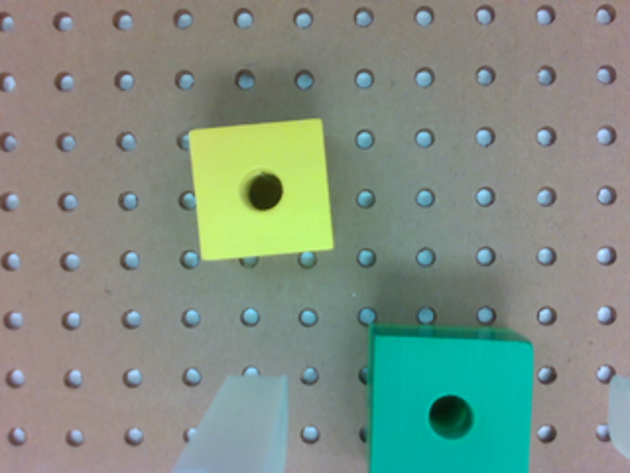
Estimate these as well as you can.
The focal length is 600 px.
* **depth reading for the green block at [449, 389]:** 22.8 cm
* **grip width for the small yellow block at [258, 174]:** 4.9 cm
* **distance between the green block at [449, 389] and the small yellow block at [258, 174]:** 11.0 cm
